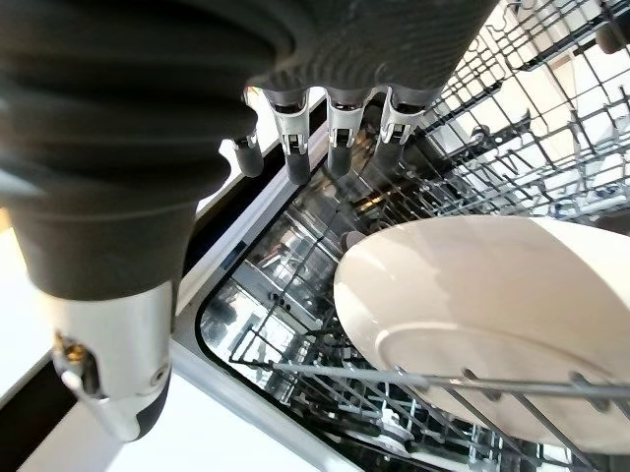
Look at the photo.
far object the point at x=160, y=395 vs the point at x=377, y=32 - the point at x=160, y=395
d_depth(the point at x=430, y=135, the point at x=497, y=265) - 45cm
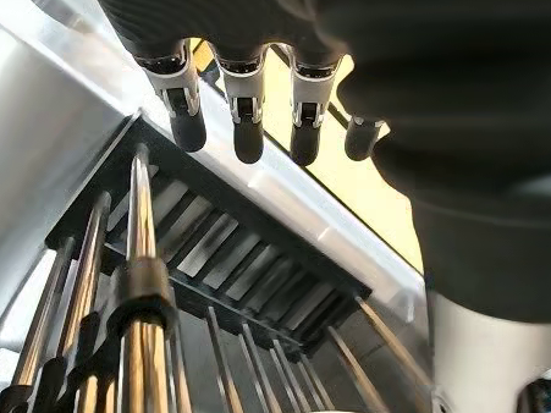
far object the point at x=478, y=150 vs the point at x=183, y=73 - the point at x=183, y=73
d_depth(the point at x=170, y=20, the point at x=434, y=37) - 3cm
